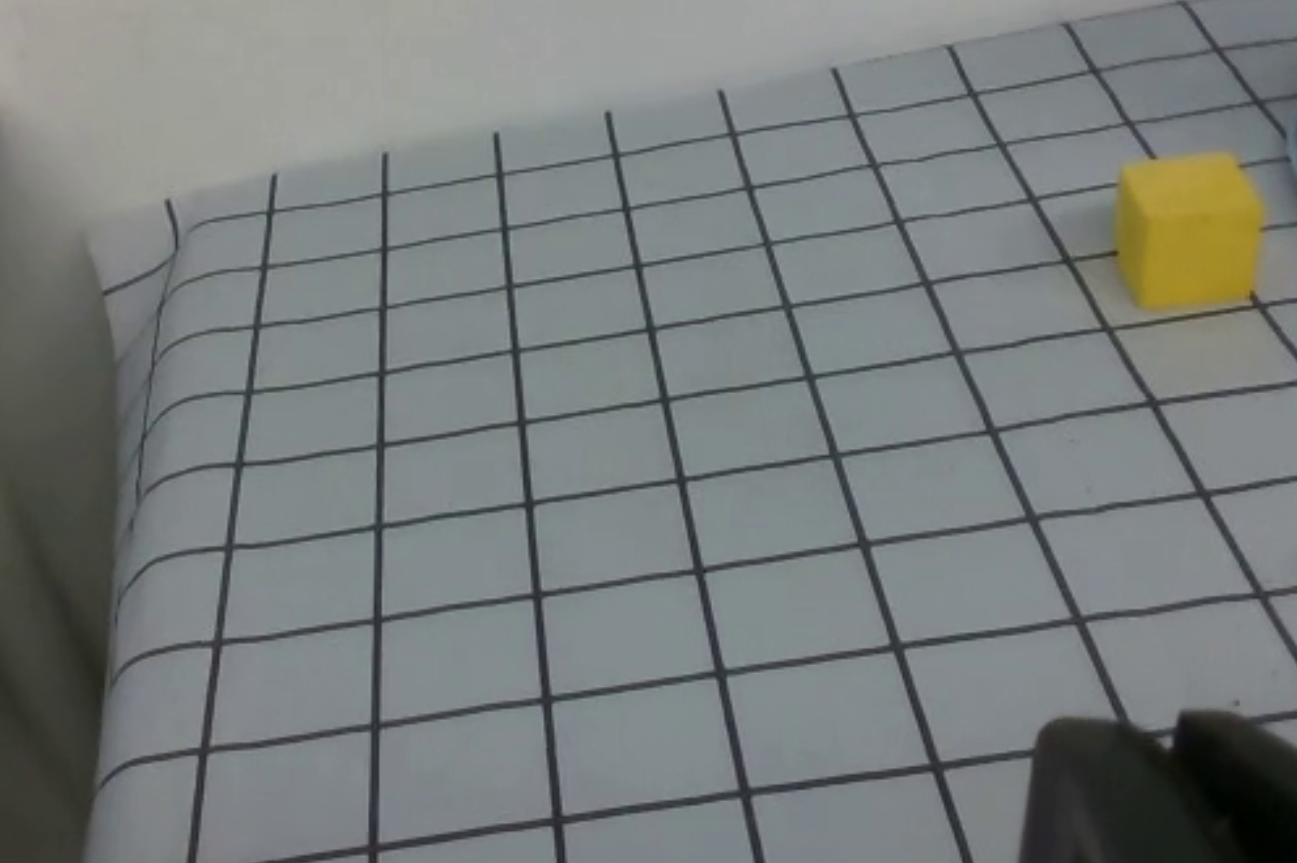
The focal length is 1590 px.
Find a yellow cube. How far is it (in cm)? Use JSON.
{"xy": [1191, 210], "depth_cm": 52.0}
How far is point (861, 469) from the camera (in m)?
0.504
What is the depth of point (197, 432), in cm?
57.8
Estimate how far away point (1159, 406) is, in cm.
50.5
